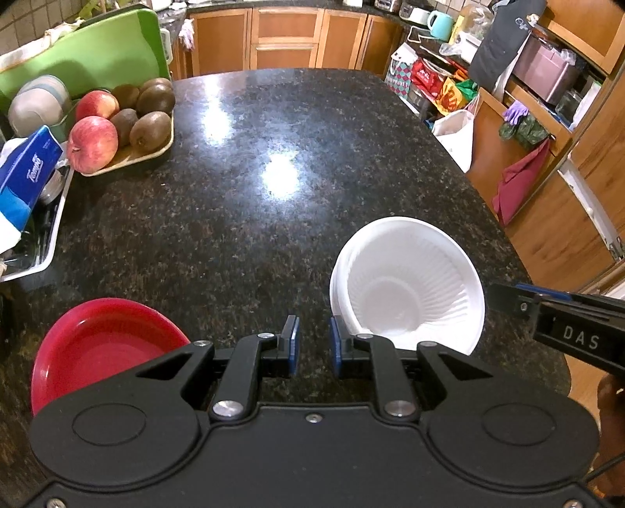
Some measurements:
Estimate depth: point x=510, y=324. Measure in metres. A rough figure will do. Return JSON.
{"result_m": 0.30}

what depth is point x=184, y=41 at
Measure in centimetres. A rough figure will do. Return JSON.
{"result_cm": 133}

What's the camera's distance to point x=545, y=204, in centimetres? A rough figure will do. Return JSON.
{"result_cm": 119}

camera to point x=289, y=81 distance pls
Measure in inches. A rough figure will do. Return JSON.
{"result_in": 20}

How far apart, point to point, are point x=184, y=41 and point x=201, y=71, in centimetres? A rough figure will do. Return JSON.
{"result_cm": 82}

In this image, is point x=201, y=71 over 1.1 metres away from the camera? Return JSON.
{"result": true}

